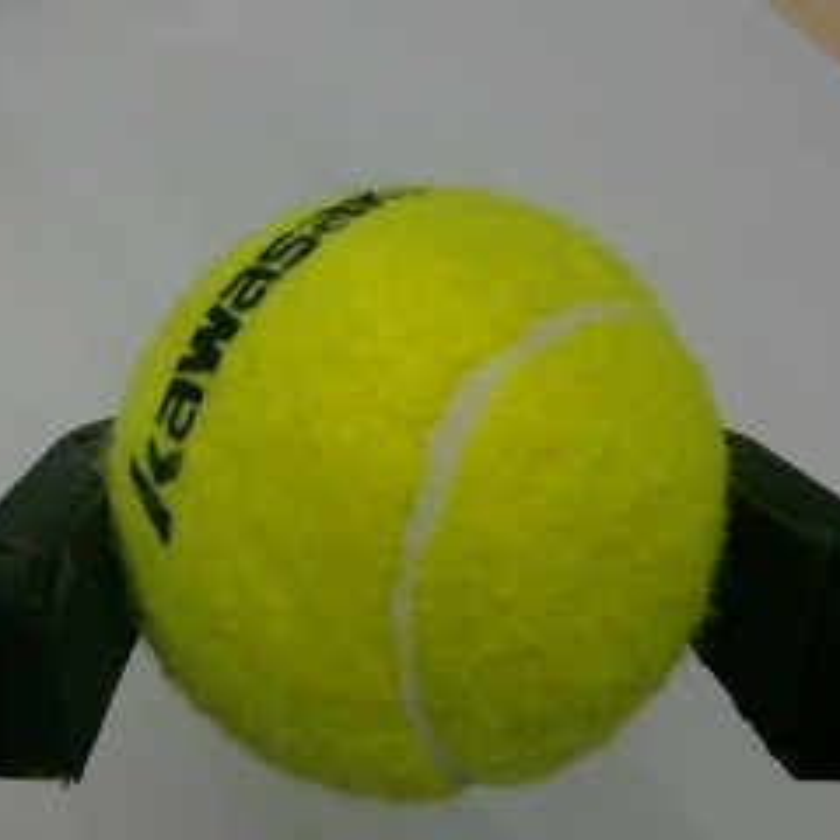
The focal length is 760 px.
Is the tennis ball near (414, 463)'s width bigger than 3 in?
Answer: no
